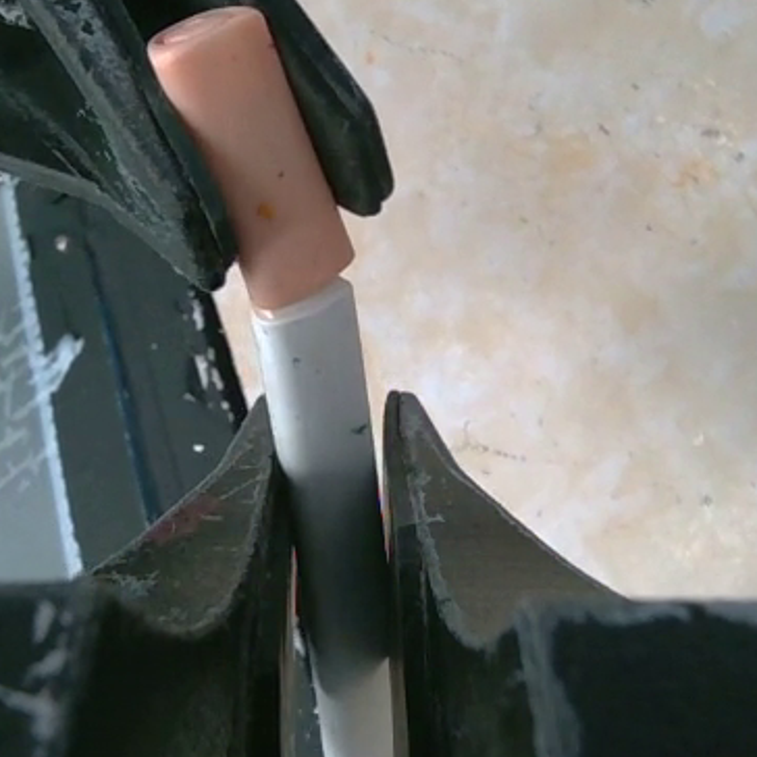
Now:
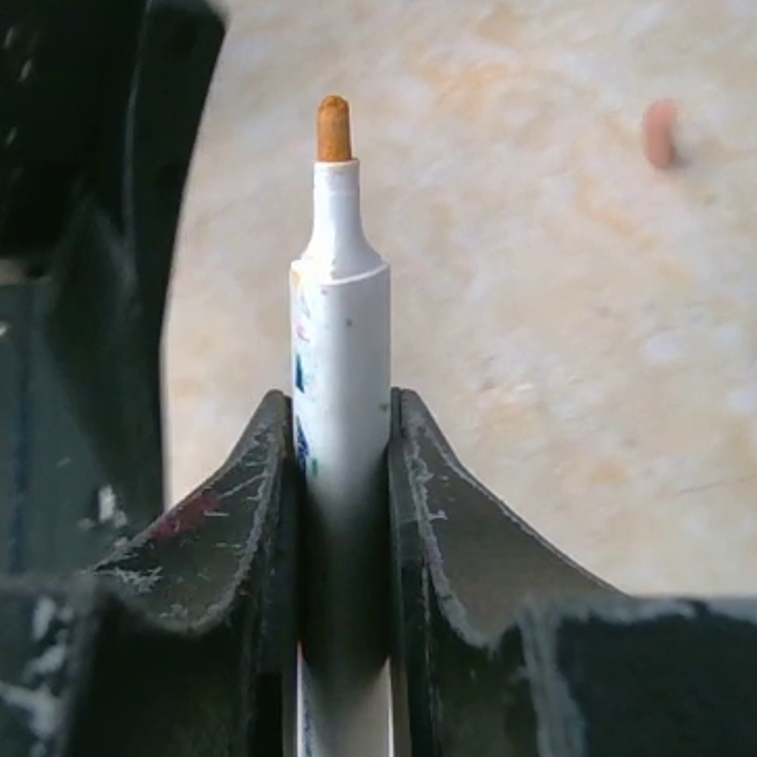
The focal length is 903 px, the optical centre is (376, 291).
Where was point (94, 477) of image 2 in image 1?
[187, 351]
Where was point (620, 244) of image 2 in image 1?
out of view
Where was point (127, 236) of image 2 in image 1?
moved
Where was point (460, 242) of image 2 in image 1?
out of view
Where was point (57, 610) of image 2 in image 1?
on the gripper
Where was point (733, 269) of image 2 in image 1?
out of view
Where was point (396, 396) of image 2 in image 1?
on the gripper
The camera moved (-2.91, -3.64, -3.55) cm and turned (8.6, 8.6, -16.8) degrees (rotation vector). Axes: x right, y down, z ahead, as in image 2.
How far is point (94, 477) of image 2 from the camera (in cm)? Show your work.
In image 1: (187, 351)
Lens distortion: small
Without the rotation = (187, 351) rotated by (-8.6, -8.6, 16.8) degrees = (6, 412)
Shift in x = 6 - 94 = -88 px
Pixels from centre = 6 - 376 = -370 px
Depth = (focal length · move right - pixels from centre · move ahead) / shift = (903 · (-2.91) - (-370) · (-3.55)) / (-88) = (-2627.73 - 1313.5) / (-88) = -3941.23 / (-88) = 44.8 cm
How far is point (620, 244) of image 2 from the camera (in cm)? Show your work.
In image 1: out of view, so can't triangulate
Depth ≈ 39.0 cm
